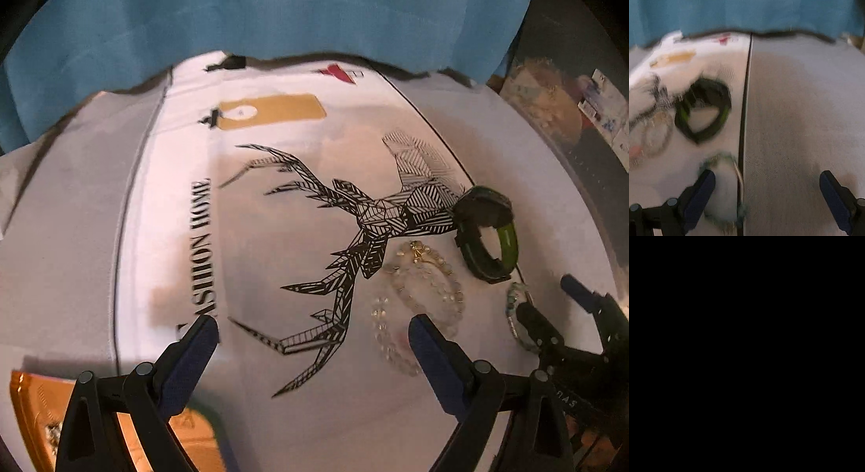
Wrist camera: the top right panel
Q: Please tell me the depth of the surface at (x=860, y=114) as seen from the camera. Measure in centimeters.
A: approximately 16.1 cm
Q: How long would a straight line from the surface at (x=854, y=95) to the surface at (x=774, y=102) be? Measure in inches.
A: approximately 5.3 in
